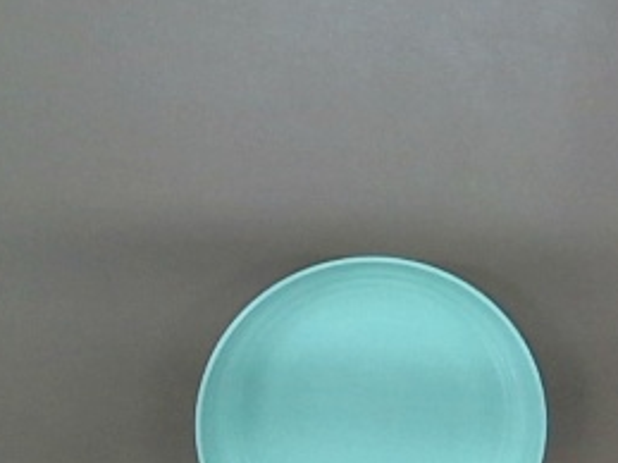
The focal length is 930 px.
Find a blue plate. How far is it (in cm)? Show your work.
Pixel: (368, 402)
Opposite edges: (196, 424), (545, 424)
Apparent span = 545 - 196 = 349 px
Real span ≈ 19.7 cm
Depth = focal length × real span / apparent span = 930 × 19.7 / 349 = 52.5 cm
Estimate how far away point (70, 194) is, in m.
0.521
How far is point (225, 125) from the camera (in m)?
0.520
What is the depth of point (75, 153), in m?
0.518
